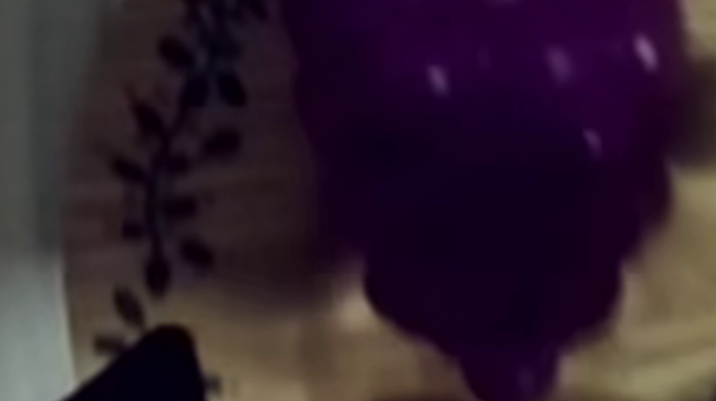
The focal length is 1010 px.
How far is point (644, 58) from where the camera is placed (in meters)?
0.150

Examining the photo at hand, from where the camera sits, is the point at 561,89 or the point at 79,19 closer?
the point at 561,89

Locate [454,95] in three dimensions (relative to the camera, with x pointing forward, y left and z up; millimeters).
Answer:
(155, -15, 16)

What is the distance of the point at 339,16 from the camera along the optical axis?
0.157 metres

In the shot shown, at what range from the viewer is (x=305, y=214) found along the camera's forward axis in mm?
206

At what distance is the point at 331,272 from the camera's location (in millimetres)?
211

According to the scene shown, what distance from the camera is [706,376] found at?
0.714 ft

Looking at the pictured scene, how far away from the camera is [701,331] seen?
214mm

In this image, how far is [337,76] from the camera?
162 mm

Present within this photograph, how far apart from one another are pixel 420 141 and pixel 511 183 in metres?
0.016

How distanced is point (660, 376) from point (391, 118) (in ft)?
0.331

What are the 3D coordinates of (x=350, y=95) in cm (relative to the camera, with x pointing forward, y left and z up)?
(16.2, 0.1, 1.7)

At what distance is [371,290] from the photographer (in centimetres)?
18.2

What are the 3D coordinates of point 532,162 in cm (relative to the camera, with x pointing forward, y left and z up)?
(15.8, -2.7, 0.6)

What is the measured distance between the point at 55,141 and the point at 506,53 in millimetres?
110

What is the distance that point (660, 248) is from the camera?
20.8 centimetres

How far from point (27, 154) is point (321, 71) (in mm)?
86

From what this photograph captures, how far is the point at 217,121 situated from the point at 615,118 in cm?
8.1

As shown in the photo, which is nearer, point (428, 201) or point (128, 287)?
point (428, 201)

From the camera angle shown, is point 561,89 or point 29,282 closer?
point 561,89

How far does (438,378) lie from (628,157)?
82 millimetres
